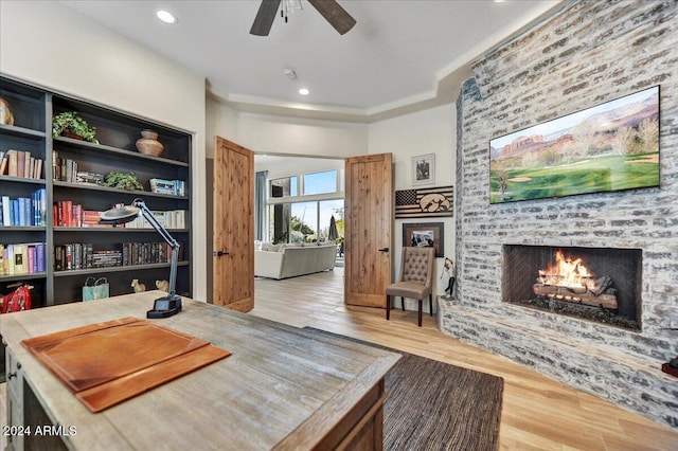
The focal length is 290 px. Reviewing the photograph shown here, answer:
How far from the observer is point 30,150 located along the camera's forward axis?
8.13ft

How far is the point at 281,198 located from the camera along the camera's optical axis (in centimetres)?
987

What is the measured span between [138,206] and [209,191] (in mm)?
2793

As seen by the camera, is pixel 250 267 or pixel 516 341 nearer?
pixel 516 341

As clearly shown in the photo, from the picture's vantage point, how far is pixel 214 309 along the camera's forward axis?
1535 millimetres

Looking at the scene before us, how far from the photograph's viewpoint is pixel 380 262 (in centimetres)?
444

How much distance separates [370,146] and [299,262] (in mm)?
3582

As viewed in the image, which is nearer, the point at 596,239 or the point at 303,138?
the point at 596,239

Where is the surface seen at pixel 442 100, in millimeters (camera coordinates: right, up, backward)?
(1427, 1735, -3975)

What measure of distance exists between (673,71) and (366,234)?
343 centimetres

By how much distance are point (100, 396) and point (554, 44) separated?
141 inches

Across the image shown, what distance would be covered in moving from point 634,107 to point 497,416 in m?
2.38

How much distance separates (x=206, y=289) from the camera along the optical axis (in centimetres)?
354

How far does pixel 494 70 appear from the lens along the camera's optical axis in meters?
2.91

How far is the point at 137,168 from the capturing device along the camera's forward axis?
322cm

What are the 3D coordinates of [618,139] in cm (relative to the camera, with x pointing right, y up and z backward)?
(209, 65, -216)

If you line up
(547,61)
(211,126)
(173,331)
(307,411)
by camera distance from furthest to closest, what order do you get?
(211,126) → (547,61) → (173,331) → (307,411)

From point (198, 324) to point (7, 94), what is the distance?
2.79 meters

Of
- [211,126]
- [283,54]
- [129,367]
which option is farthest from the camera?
[211,126]

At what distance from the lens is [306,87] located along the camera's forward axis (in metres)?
3.76

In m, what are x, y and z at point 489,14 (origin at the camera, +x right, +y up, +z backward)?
(1.30, 1.82, -2.48)

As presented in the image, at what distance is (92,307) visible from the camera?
1565 millimetres

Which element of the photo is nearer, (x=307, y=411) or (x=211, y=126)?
(x=307, y=411)
